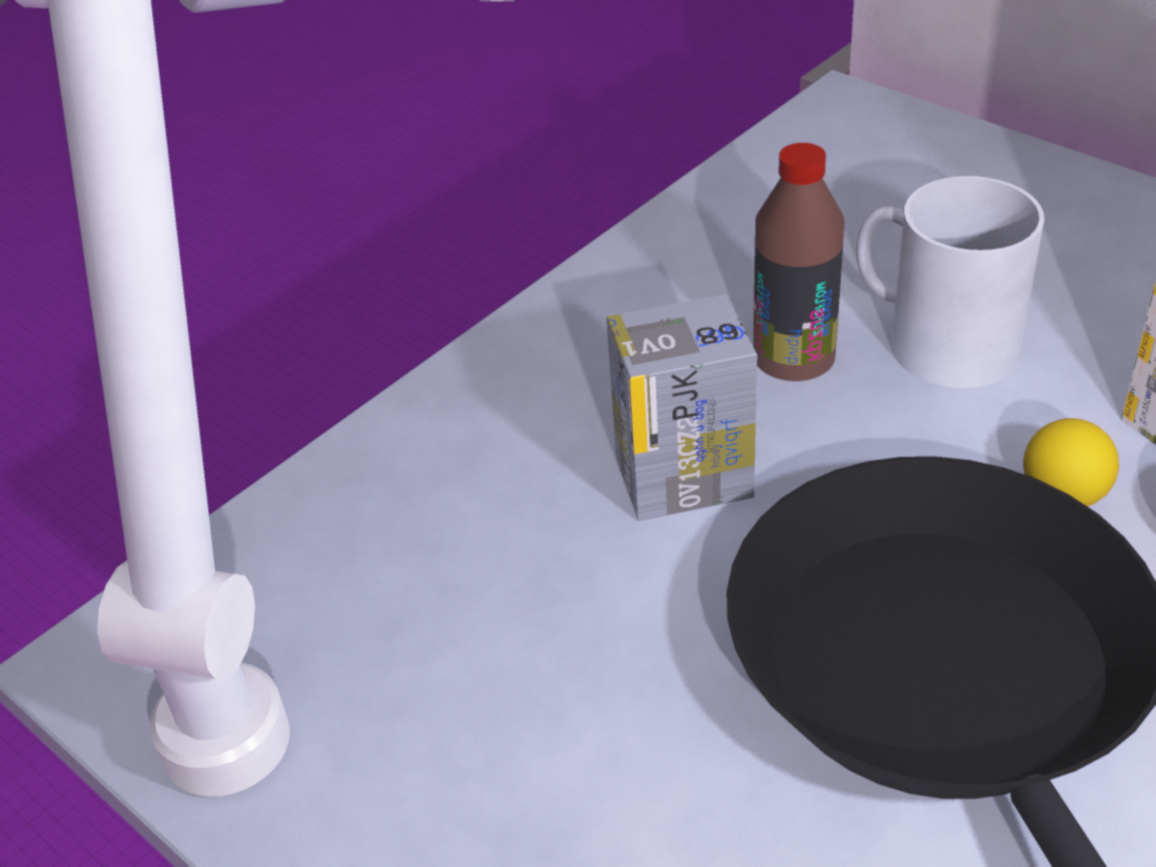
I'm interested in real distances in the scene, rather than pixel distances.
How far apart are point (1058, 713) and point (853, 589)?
0.14 m

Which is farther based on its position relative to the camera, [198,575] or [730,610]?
[730,610]

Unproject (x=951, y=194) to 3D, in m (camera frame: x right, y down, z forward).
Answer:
(0.257, -0.165, 0.998)

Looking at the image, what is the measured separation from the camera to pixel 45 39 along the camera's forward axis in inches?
132.23

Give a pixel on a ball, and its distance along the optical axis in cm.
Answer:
[1073,459], 87.5 cm

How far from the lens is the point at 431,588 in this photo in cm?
90.0

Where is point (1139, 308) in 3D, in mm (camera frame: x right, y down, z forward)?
(408, -91, 1054)

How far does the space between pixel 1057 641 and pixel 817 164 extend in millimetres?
327

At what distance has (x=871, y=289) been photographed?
104.4cm

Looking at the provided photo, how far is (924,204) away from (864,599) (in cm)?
29.5

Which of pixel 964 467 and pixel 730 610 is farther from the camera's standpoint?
pixel 964 467

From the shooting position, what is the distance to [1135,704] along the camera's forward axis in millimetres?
761

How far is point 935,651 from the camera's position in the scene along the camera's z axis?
0.83 m

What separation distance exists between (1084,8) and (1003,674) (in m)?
0.64

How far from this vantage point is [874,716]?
803 mm

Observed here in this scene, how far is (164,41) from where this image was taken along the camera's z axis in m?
3.31

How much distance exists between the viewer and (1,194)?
2.87 m

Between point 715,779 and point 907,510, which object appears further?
point 907,510

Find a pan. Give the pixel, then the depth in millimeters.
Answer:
(950, 632), 842 millimeters
